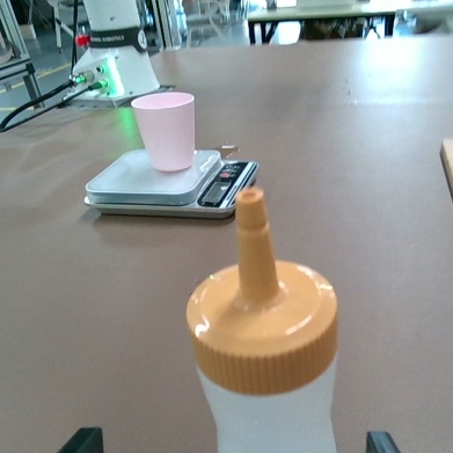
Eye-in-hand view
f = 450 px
1. To decrease the gap between the cup and the orange cap near [263, 314] by moving only the cup, do I sweep it left or right in the image?
right
2. If a detector's box slid from the orange cap near [263, 314] onto the cup by mistake, did it slide left or right?
left
3. If a second camera were placed far out along the first camera's view direction, facing back at it, which object would it see as more distant, the orange cap near [263, 314] or the cup?
the orange cap
4. If you moved straight from the lens to each object at the same pace, which trip, to the cup or the orange cap near [263, 314], would be slower?
the cup
5. If the items were numbered upward starting from the bottom of the picture, which of the cup or the orange cap near [263, 314] gets the smaller number?
the orange cap
